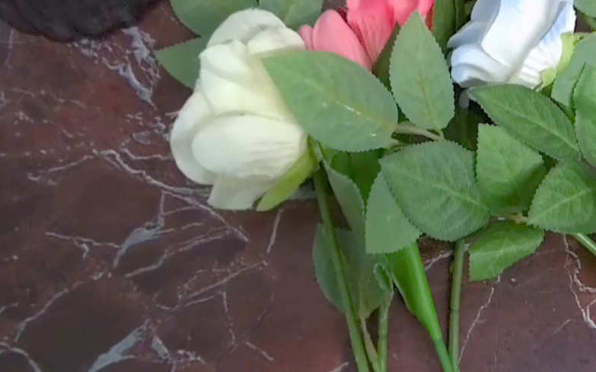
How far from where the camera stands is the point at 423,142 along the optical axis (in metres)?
0.235

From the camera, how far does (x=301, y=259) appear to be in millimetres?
274

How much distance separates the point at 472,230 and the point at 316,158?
0.082 meters

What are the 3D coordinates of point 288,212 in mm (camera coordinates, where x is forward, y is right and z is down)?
(283, -2, 13)

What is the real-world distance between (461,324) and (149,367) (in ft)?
0.485

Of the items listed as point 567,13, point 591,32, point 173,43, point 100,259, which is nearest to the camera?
point 567,13

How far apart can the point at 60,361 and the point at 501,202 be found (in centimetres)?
21.4

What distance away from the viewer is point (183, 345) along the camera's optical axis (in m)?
0.269

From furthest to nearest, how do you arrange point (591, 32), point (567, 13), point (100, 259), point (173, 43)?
1. point (173, 43)
2. point (100, 259)
3. point (591, 32)
4. point (567, 13)

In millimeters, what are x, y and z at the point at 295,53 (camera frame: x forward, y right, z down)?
(228, 1, -54)

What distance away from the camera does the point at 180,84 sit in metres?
0.311

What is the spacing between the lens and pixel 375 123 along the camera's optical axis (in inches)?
9.15

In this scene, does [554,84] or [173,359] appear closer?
[554,84]

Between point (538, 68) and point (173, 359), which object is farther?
point (173, 359)

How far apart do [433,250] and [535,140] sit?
0.081 m

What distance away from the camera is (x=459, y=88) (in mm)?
271

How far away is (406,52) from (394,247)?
0.087 meters

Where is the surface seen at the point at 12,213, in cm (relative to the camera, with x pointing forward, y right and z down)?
(29.8, -13.1, 1.1)

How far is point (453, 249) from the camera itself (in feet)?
0.876

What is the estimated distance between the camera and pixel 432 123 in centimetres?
23.7

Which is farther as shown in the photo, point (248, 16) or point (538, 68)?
point (248, 16)

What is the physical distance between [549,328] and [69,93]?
0.924ft

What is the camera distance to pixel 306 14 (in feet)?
0.962
